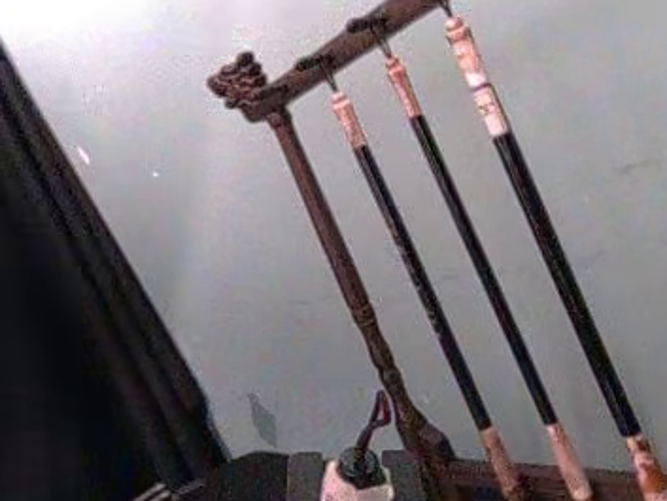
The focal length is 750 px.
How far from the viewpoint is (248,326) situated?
2.744 ft

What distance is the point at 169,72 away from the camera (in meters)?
0.726

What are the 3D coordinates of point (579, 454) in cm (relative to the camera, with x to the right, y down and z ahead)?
(17.1, 14.2, 52.3)

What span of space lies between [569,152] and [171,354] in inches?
28.17

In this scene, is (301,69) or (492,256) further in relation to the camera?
(492,256)

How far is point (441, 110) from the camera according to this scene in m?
0.480

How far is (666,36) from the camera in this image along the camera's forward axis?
1.173 feet

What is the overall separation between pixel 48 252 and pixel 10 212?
0.237ft

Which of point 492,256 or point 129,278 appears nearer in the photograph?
point 492,256

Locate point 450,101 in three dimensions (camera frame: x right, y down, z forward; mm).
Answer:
(74, -94, 470)

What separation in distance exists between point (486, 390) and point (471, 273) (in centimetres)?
10.0

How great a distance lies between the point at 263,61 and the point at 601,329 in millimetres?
330

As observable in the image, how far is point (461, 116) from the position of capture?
469 millimetres

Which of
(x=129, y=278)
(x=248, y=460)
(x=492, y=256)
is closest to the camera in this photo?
(x=492, y=256)

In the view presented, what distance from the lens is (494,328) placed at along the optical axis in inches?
20.94

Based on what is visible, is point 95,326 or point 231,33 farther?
point 95,326

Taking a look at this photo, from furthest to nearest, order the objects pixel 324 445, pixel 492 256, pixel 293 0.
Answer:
pixel 324 445 → pixel 293 0 → pixel 492 256

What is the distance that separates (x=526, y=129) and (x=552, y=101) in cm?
2.6

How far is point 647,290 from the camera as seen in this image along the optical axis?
42.7 cm

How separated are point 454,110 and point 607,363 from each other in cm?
21.9

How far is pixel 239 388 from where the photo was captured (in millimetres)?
933

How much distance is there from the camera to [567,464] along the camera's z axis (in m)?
0.341

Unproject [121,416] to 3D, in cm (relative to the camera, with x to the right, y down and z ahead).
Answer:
(-28.6, 22.4, 100.1)
